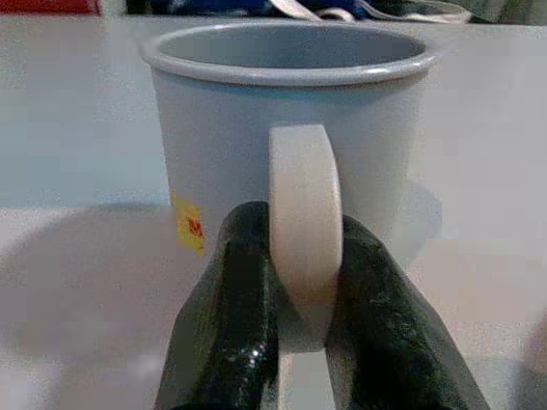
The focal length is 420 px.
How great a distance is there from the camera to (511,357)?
142mm

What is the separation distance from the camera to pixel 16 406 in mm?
119

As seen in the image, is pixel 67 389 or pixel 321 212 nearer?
pixel 321 212

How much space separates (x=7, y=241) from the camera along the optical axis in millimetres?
185

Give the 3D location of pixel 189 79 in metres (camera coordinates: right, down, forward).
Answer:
(-0.023, -0.034, 0.114)

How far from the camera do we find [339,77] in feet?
0.324

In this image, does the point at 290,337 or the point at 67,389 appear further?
the point at 67,389

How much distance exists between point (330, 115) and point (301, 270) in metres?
0.045

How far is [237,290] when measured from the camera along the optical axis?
0.063 meters

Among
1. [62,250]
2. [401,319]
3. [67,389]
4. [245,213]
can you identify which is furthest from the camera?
[62,250]

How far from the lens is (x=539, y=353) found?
0.144 m

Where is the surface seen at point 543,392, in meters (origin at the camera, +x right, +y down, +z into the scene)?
(0.083, 0.058, 0.132)

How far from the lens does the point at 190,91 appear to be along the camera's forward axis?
114mm

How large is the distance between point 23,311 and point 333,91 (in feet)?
0.442

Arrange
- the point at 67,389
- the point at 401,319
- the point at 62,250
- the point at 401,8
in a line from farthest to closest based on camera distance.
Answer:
the point at 401,8 → the point at 62,250 → the point at 67,389 → the point at 401,319

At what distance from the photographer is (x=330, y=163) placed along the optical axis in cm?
7.8

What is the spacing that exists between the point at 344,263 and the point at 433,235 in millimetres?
140

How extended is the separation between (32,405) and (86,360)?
0.019 metres

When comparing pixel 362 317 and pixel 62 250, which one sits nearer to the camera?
pixel 362 317

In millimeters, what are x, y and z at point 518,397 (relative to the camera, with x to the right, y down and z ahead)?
(74, 58, 130)

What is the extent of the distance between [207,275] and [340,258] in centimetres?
2.3

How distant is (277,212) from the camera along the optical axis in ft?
0.229

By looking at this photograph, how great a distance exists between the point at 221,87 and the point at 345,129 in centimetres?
3.3
